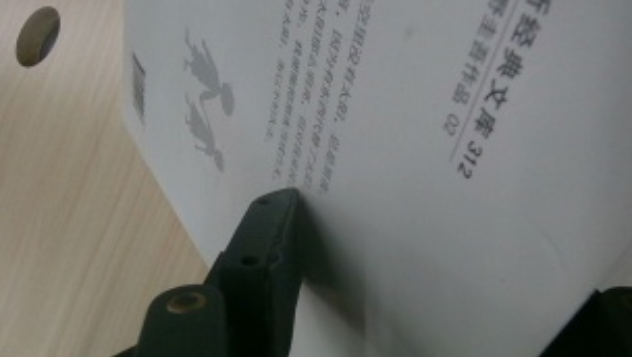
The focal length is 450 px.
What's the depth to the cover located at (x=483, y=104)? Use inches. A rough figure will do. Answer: 3 inches
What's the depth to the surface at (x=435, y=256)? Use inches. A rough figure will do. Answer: 3 inches
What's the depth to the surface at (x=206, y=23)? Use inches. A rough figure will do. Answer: 6 inches
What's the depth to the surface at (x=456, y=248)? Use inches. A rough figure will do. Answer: 3 inches
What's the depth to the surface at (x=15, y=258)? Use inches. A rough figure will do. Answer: 12 inches
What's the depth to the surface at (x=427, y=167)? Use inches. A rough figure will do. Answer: 3 inches
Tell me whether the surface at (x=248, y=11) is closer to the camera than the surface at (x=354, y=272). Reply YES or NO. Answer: NO
